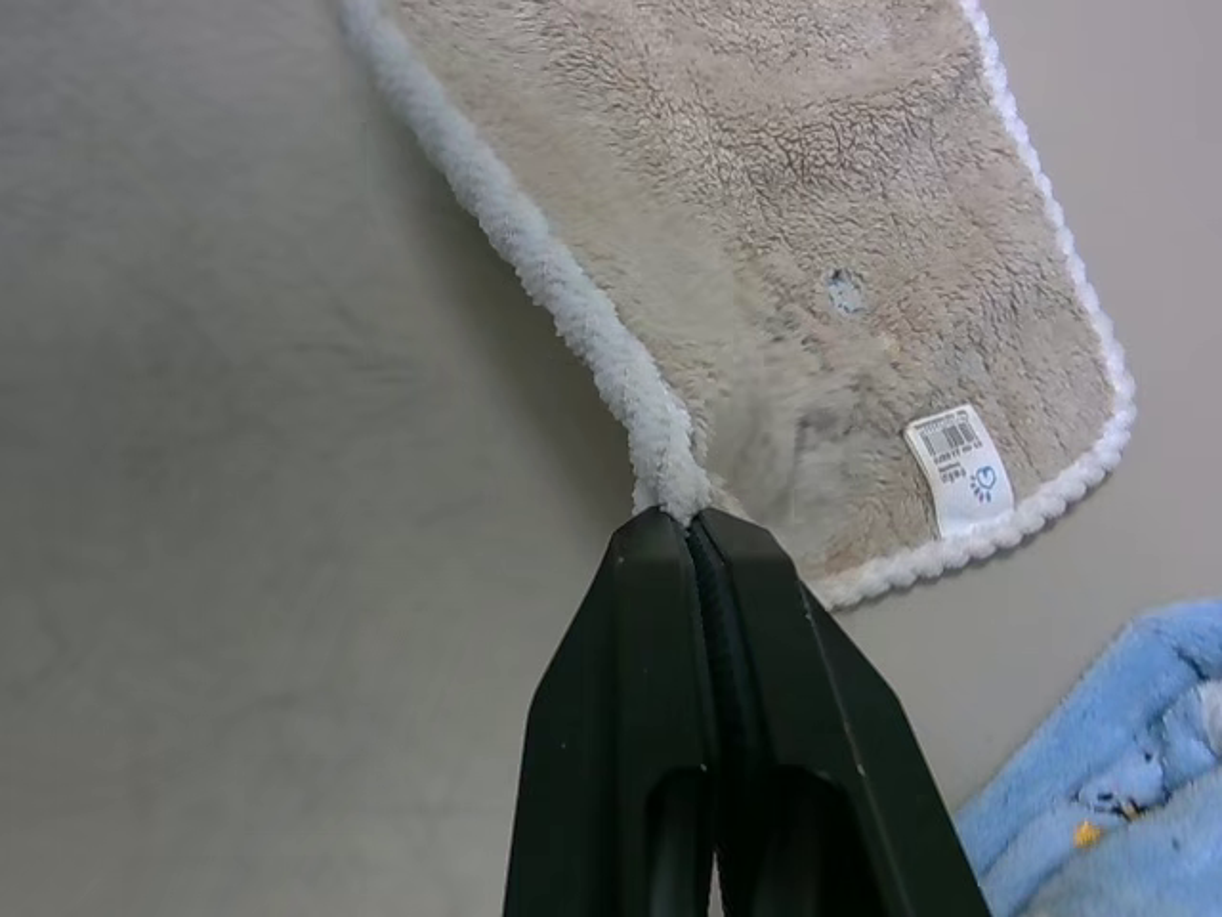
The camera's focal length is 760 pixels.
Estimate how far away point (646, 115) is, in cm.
14.8
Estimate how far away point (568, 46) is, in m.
0.143
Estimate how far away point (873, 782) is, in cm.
5.8
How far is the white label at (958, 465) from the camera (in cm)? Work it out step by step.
Physical size ≈ 2.8 cm
Edge pixels: (940, 413), (981, 526)
Apparent size = sqrt((981 - 940)^2 + (526 - 413)^2) = 120 px
Distance from the camera = focal length * physical size / apparent size = 760 * 2.8 / 120 = 17.7 cm
